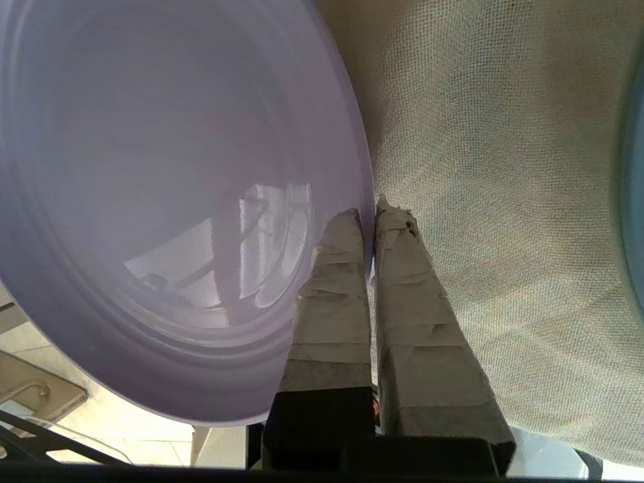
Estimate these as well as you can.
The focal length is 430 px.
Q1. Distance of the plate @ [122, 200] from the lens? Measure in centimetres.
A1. 20.5

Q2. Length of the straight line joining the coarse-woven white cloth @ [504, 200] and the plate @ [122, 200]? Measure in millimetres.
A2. 169

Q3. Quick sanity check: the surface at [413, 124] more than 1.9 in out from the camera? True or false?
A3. True

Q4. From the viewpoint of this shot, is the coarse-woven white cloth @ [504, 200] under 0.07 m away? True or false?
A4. False

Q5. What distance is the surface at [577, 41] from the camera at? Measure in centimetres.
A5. 8.7

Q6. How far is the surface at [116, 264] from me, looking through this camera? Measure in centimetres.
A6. 21.6

